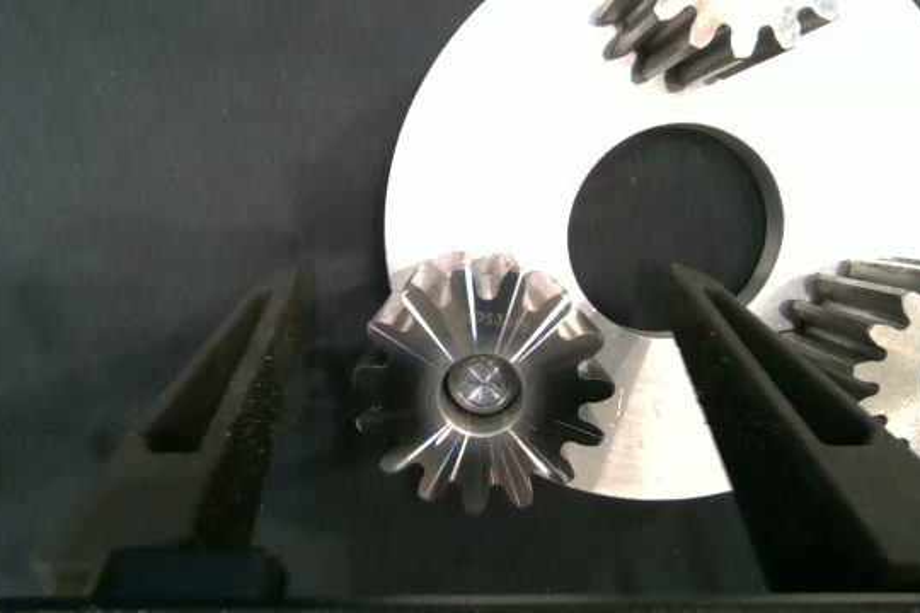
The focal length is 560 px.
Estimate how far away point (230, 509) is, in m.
0.080
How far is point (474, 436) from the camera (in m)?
0.108
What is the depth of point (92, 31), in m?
0.131
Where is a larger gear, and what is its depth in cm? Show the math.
Location: (486, 382)
Edges: (383, 306), (560, 447)
Size in pixels = √((560 - 383)² + (447 - 306)²) = 226 px
Actual size ≈ 4.5 cm
Distance = focal length · actual size / size in pixels = 560 · 4.5 / 226 = 11.2 cm
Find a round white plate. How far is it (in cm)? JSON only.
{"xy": [835, 120], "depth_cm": 12.3}
